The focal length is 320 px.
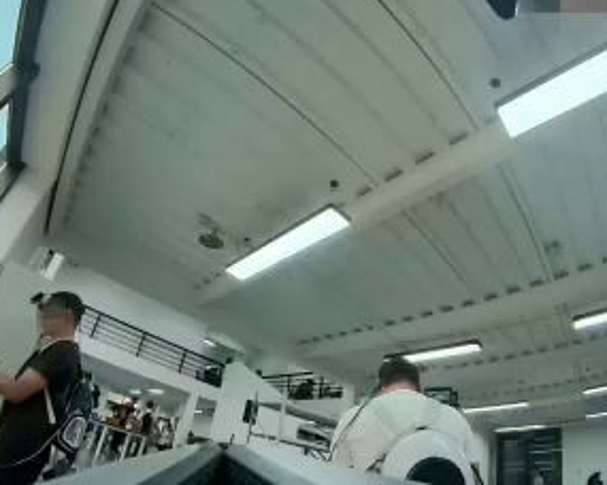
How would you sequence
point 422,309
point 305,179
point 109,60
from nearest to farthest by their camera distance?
point 109,60
point 305,179
point 422,309

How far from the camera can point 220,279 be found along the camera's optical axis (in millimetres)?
3373

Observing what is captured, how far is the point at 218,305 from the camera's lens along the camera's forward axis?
3.964m

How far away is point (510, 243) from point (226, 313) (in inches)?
126.62

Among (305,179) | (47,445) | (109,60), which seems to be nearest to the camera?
(47,445)

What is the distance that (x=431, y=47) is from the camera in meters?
1.514

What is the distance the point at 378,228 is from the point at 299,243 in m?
0.700

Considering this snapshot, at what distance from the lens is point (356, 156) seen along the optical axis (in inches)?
81.94

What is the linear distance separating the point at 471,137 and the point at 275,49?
1191 millimetres

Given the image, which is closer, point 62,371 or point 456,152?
point 62,371

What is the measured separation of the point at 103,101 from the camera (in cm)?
165.1

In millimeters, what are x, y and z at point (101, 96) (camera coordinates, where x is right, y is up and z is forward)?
(-1119, 902, 1570)

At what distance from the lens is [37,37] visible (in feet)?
3.695

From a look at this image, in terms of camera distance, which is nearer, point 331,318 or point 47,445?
point 47,445

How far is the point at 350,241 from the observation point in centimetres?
270.9

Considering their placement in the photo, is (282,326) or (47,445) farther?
(282,326)

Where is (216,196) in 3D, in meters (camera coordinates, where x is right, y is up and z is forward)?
(-0.670, 0.372, 2.459)

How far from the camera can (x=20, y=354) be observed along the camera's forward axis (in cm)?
133.1

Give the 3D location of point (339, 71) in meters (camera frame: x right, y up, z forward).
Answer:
(0.216, 0.893, 1.655)

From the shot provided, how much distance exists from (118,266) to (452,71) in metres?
3.493

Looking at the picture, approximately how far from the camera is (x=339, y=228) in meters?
2.070

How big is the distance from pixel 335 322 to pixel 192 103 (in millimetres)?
2982

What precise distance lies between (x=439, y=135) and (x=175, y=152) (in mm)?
1695
